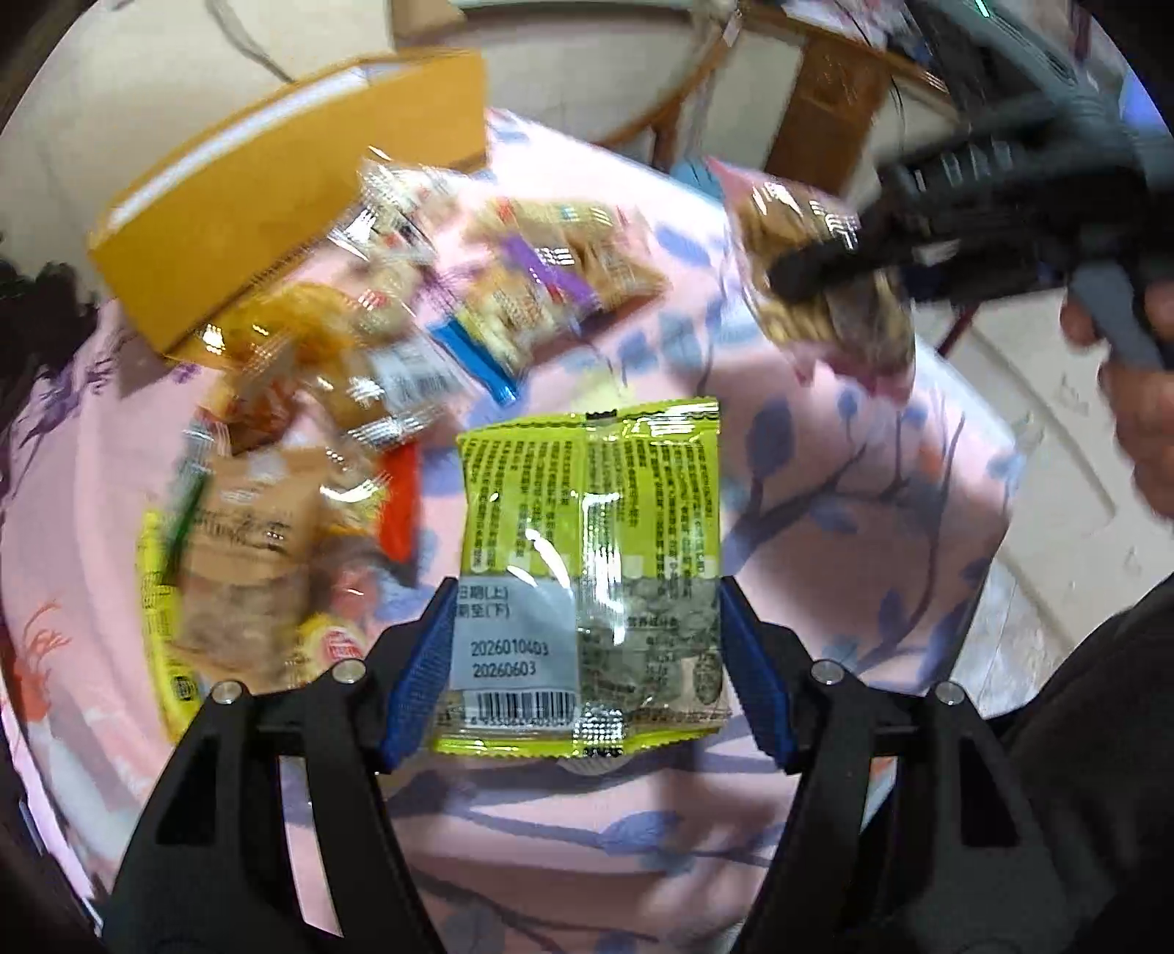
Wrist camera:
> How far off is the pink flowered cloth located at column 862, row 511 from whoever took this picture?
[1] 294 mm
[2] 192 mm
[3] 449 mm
[2] 192 mm
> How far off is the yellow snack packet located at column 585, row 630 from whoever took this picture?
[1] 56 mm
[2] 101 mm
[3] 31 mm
[2] 101 mm
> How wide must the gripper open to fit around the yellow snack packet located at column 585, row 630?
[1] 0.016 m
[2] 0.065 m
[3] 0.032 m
[2] 0.065 m
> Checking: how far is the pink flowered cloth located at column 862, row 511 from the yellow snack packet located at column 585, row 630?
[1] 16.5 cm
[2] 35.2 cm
[1] 16.5 cm
